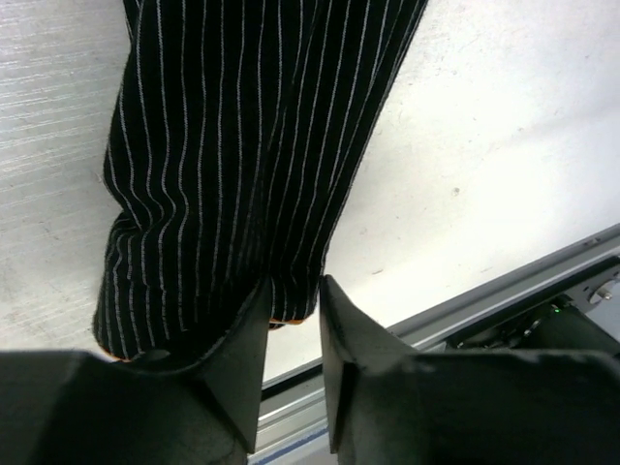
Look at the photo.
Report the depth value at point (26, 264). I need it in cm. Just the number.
12.2
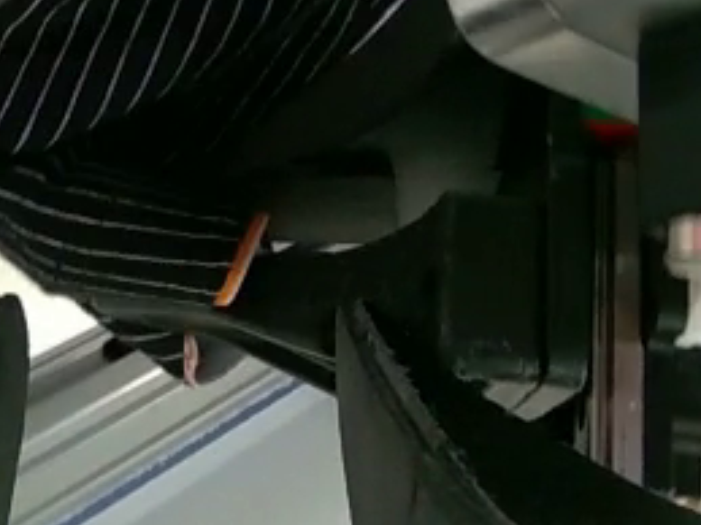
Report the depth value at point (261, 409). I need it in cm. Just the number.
40.7
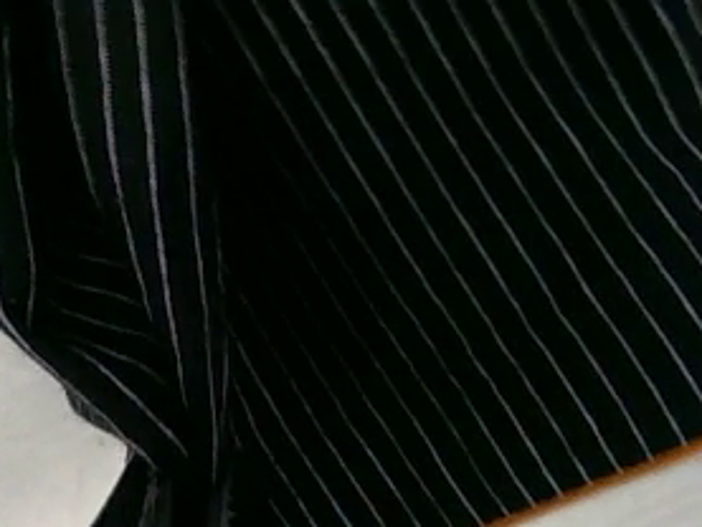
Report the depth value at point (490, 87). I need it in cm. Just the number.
16.4
